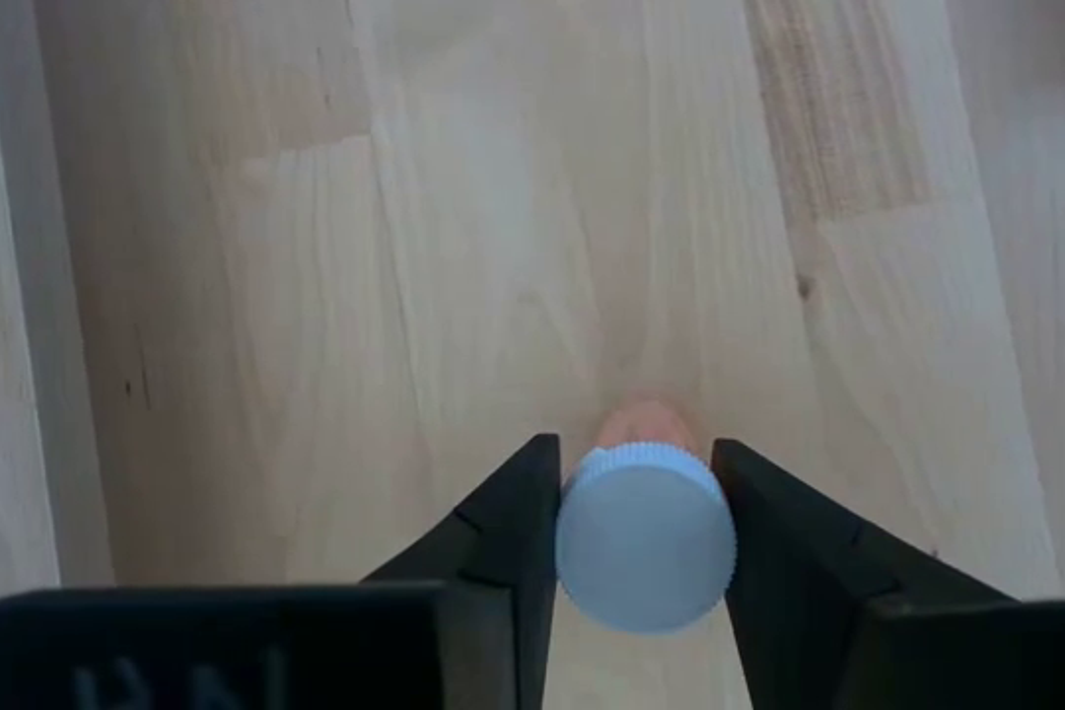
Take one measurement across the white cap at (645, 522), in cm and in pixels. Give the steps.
Physical span ~ 2.7 cm
Edges: (645, 442), (645, 632)
Apparent span = 632 - 442 = 190 px
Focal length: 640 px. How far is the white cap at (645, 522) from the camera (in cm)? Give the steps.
Depth = focal length * physical span / apparent span = 640 * 2.7 / 190 = 9.1 cm
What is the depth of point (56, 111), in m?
0.159
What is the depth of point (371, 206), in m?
0.156
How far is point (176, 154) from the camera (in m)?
0.158
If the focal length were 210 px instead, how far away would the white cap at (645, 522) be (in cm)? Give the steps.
Depth = focal length * physical span / apparent span = 210 * 2.7 / 190 = 3.0 cm
